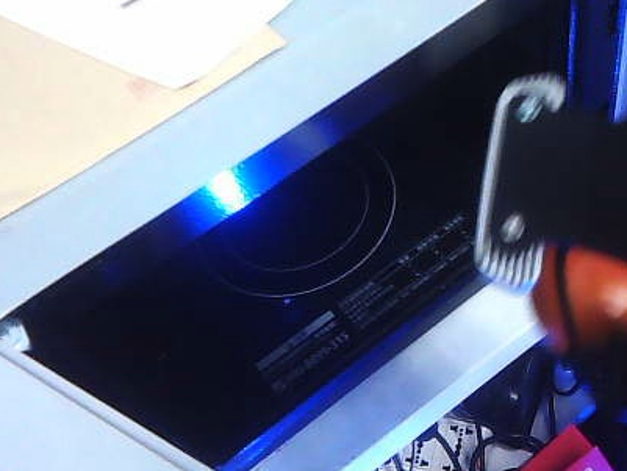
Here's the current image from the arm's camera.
Query: Does the camera see the spot at (205, 398) from a shorter distance than the spot at (607, 196)?
Result: nope
Query: In three-dimensional space, how far apart are the spot at (607, 196) and the spot at (250, 327) (cm)?
Result: about 30.9 centimeters
Query: How far are the spot at (340, 33) and the spot at (205, 398) from each other (cm)?
Result: about 26.5 centimeters
